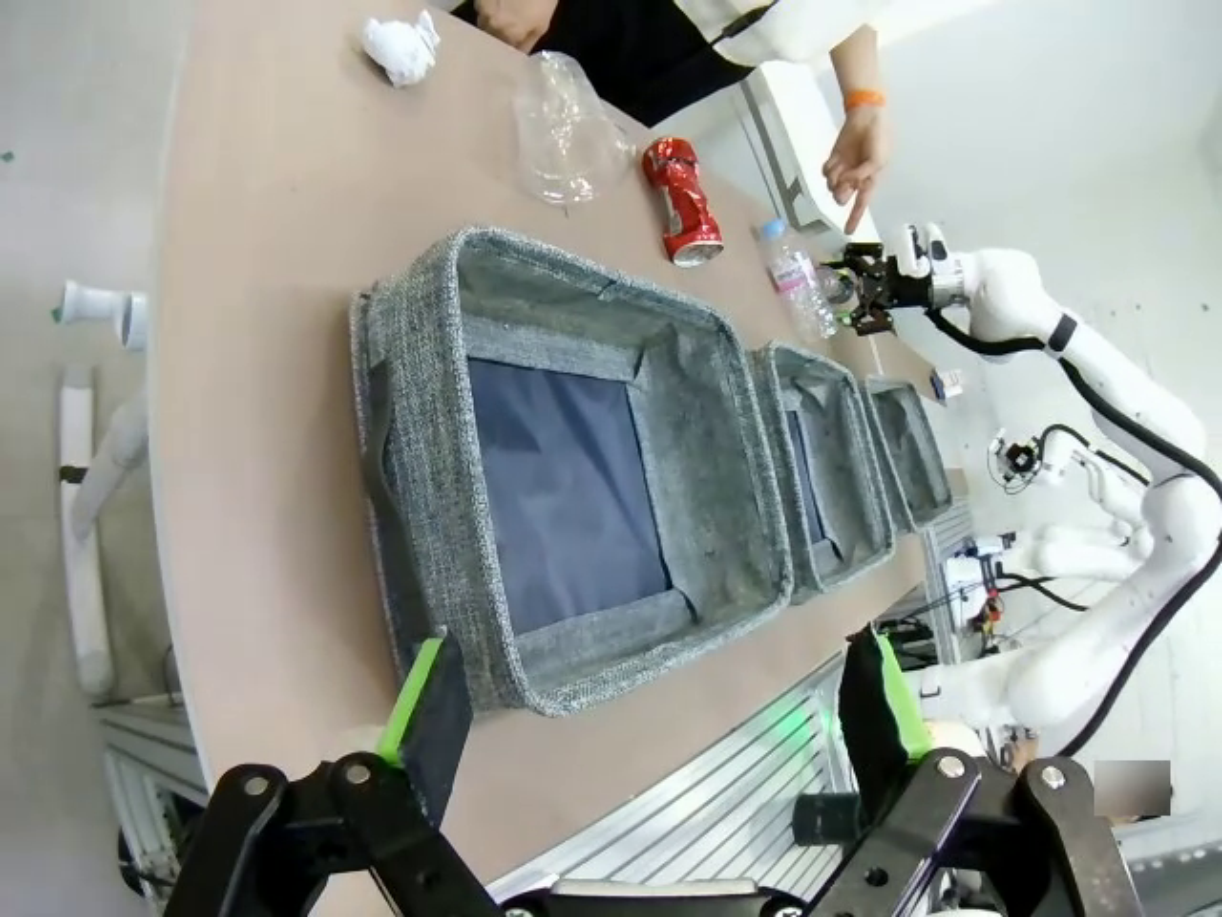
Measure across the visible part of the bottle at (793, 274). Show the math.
Actual span: about 16.5 cm
Opposite edges: (772, 220), (817, 336)
Apparent span = sqrt((817 - 772)^2 + (336 - 220)^2) = 124 px
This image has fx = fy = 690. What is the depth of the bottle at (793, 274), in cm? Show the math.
Distance from the camera = focal length * actual span / apparent span = 690 * 16.5 / 124 = 91.8 cm
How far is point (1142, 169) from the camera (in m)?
2.872
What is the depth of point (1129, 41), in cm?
223.5
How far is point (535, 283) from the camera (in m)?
0.371
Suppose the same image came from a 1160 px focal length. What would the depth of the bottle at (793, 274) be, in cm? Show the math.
Distance from the camera = focal length * actual span / apparent span = 1160 * 16.5 / 124 = 154.4 cm
